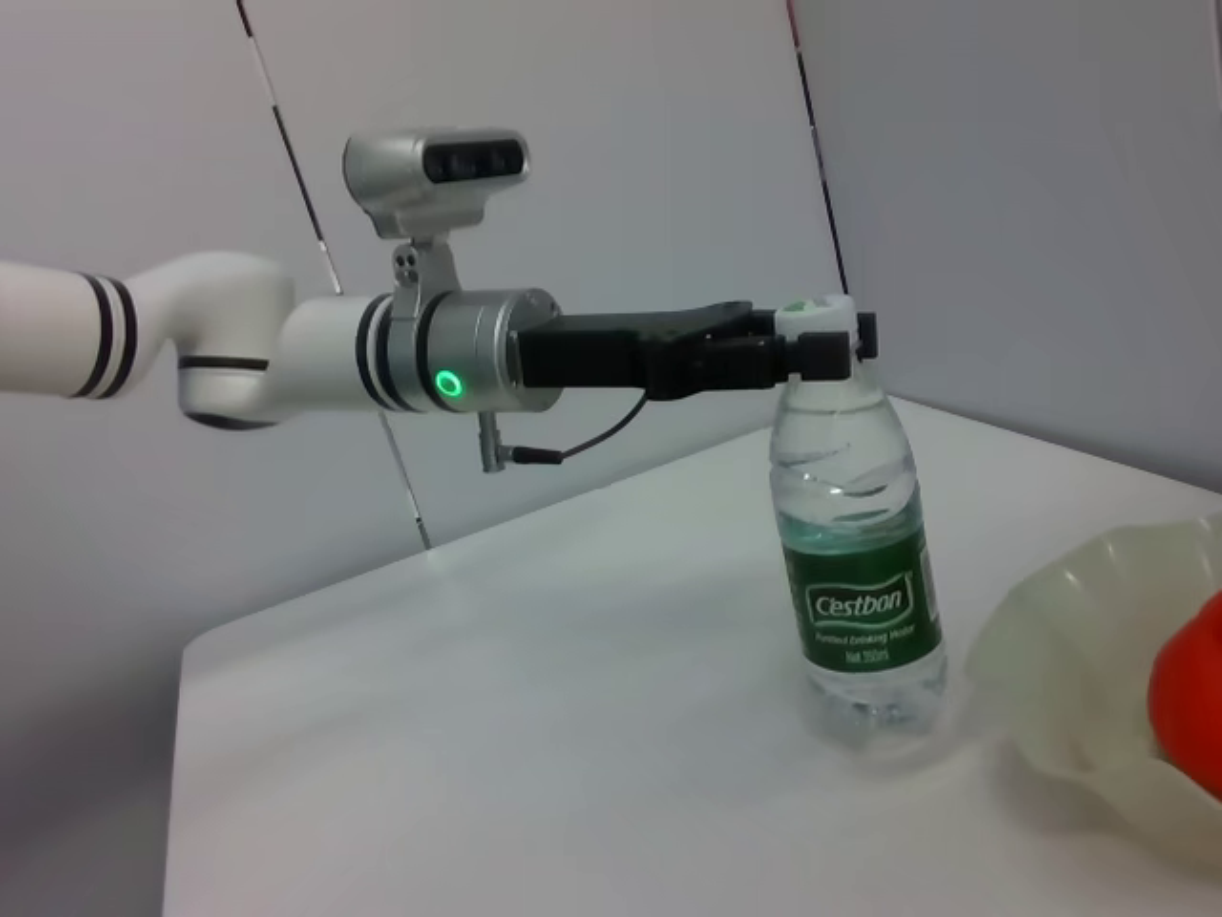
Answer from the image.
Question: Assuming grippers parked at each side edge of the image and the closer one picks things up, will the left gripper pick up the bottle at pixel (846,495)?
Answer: No.

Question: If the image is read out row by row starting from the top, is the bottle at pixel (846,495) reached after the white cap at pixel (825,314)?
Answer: Yes.

